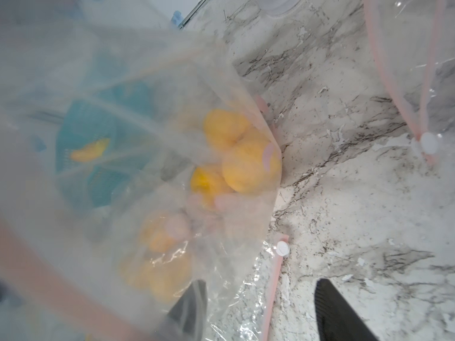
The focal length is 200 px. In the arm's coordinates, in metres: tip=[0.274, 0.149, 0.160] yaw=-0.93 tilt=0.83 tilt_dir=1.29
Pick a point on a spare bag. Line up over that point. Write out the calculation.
Spare bag: pixel (269, 297)
Spot straight below the gripper: (334, 247)
Offset right in the image ≈ -0.084 m
Offset up in the image ≈ -0.067 m
Image right, in the arm's axes = (cos(yaw), sin(yaw)) = (cos(-0.93), sin(-0.93)) = (0.598, -0.802)
Image up, in the arm's axes = (-sin(yaw), cos(yaw)) = (0.802, 0.598)
Move = offset right × image right + offset up × image up = -0.084 × (0.598, -0.802) + (-0.067) × (0.802, 0.598) = (-0.104, 0.027) m
New position = tip + move = (0.274, 0.149) + (-0.104, 0.027) = (0.170, 0.176) m
Distance to move = √((-0.104)² + 0.027²) = 0.107 m
Already lined up (within 0.02 m)? 0.107 ≥ 0.02, so no
